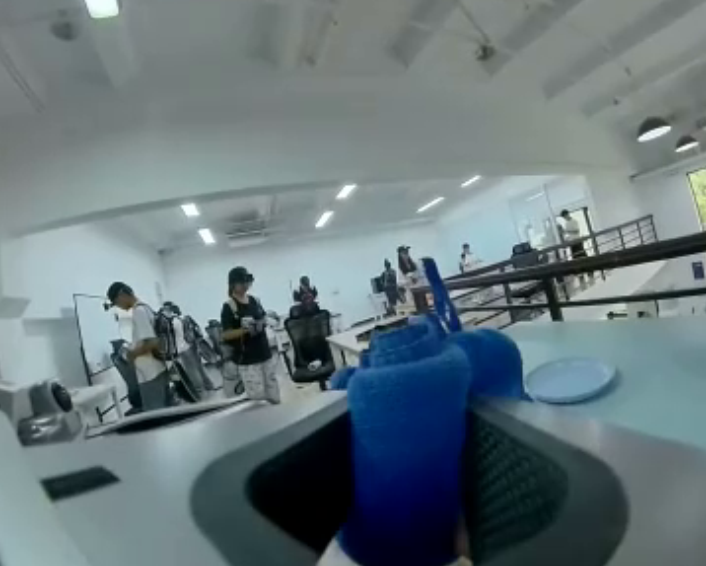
Let me know the depth of the point at (180, 127). (in m) Use a full sentence.

The camera sees the point at (180, 127) at a depth of 2.37 meters.

What distance separates the point at (196, 26) from the camera in m? Use a full sentence.

From the lens, the point at (196, 26) is about 1.96 meters away.

What distance separates the point at (454, 123) from the camera in m? Use a full sentence.

The distance from the camera to the point at (454, 123) is 3.33 meters.

How far back from the lens is the point at (460, 79) in m? Use a full sentence.

The camera sees the point at (460, 79) at a depth of 3.43 meters.

Find the distance between the point at (537, 363) and the camera. (in m) Use a full sentence.

The z-distance from the camera to the point at (537, 363) is 0.89 meters.

